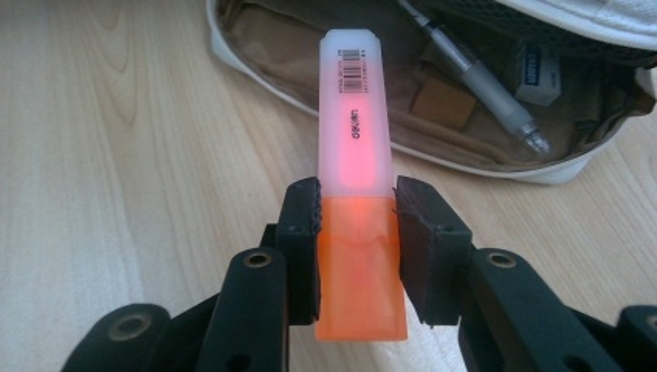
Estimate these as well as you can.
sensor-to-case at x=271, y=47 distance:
8 inches
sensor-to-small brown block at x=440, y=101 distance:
7 inches
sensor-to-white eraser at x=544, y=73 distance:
7 inches
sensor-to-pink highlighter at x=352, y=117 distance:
4 inches
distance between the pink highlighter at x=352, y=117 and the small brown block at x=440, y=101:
3 inches
